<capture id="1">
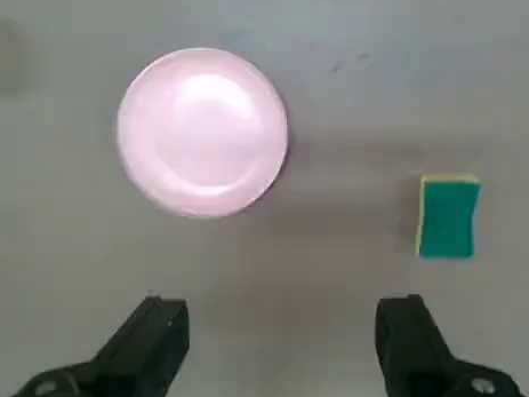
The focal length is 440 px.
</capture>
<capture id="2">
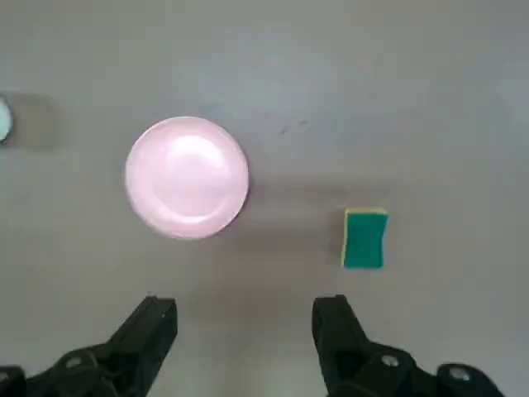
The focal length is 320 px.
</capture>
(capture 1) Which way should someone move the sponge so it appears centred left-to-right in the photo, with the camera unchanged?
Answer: left
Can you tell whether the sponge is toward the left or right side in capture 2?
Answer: right
